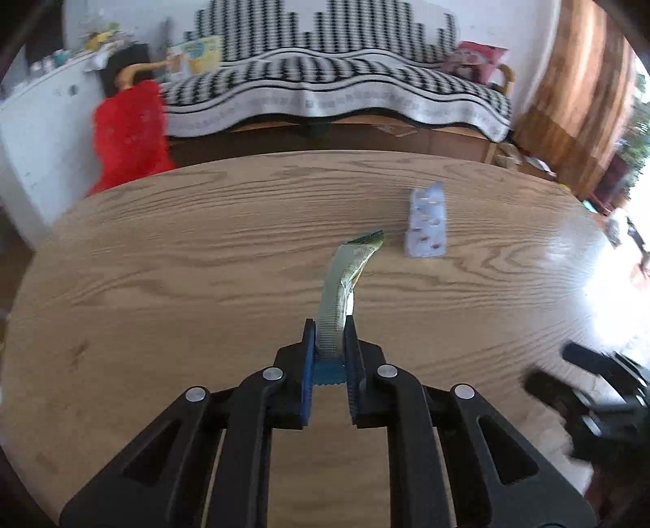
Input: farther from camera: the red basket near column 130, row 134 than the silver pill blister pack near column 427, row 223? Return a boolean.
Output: true
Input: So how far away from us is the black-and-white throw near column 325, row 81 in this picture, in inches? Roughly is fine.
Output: It's about 26 in away.
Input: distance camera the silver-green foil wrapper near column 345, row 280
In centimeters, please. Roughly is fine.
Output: 13 cm, roughly.
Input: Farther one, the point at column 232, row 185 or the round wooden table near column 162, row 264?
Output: The point at column 232, row 185 is more distant.
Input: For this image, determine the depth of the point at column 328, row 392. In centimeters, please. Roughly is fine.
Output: It's roughly 16 cm from the lens.
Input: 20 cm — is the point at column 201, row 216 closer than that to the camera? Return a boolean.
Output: false
